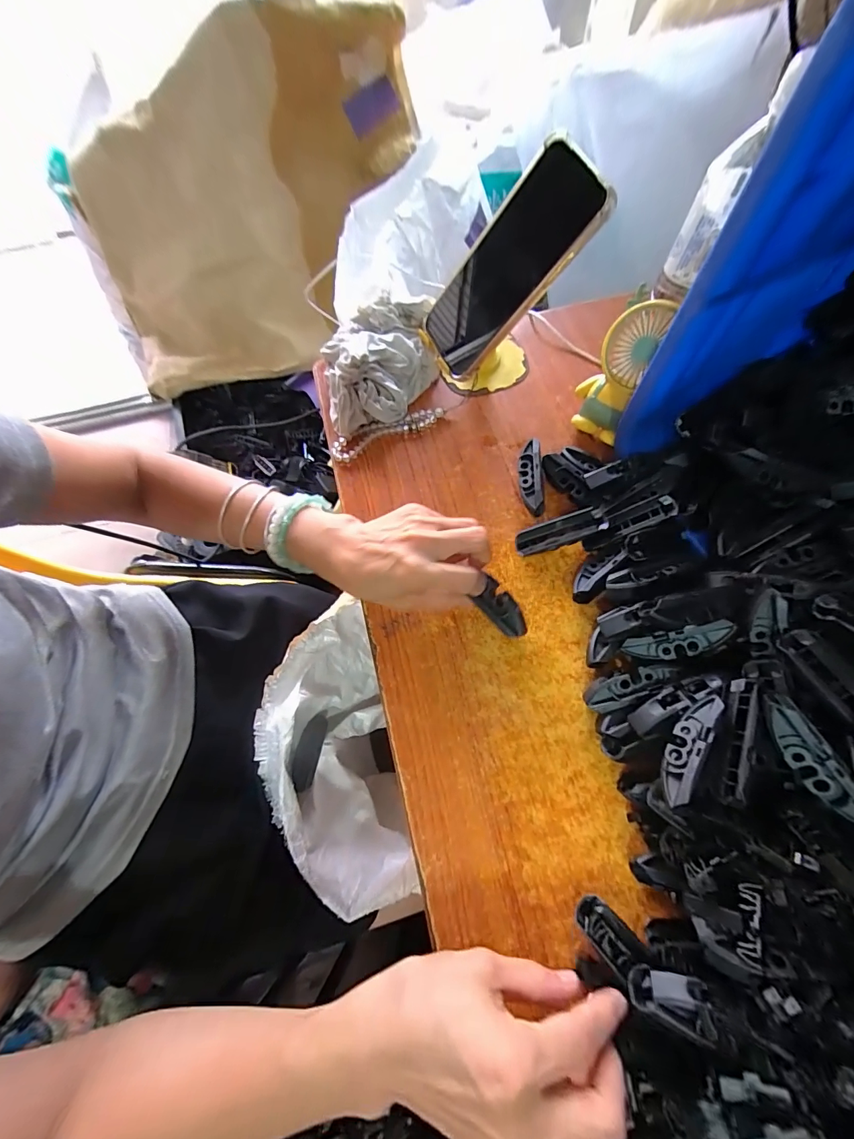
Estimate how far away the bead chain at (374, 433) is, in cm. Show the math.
Opposite edges: (331, 458), (442, 408)
Physical size ≈ 11.8 cm
Apparent size = √((442 − 331)² + (458 − 408)²) = 122 px
Focal length ≈ 420 px
Distance from the camera = focal length × physical size ÷ apparent size = 420 × 11.8 ÷ 122 = 40.6 cm
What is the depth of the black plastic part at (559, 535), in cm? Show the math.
Opposite edges: (515, 548), (602, 517)
Physical size ≈ 7.6 cm
Apparent size = √((602 − 515)² + (548 − 517)²) = 92 px
Distance from the camera = focal length × physical size ÷ apparent size = 420 × 7.6 ÷ 92 = 34.7 cm
